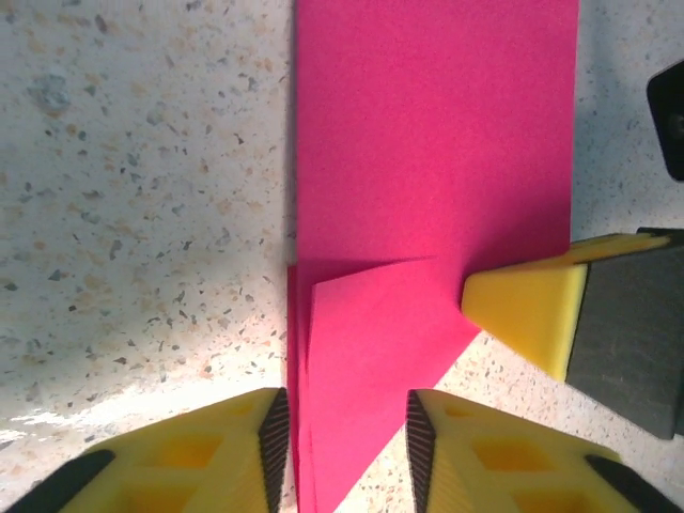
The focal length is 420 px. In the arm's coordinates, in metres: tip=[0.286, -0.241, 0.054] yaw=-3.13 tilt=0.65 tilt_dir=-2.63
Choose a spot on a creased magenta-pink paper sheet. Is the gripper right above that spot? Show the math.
Creased magenta-pink paper sheet: pixel (435, 102)
Where the gripper would land: (269, 345)
Offset right in the image ≈ 0.059 m
Offset up in the image ≈ 0.076 m
Image right, in the arm's axes = (cos(yaw), sin(yaw)) = (cos(-3.13), sin(-3.13)) = (-1.000, -0.012)
Image up, in the arm's axes = (-sin(yaw), cos(yaw)) = (0.012, -1.000)
Move = offset right × image right + offset up × image up = 0.059 × (-1.000, -0.012) + 0.076 × (0.012, -1.000) = (-0.058, -0.077) m
Goal = tip + move = (0.286, -0.241) + (-0.058, -0.077) = (0.228, -0.318) m
Length of the move = √((-0.058)² + (-0.077)²) = 0.096 m
Lined up (within 0.02 m)? 0.096 ≥ 0.02, so no
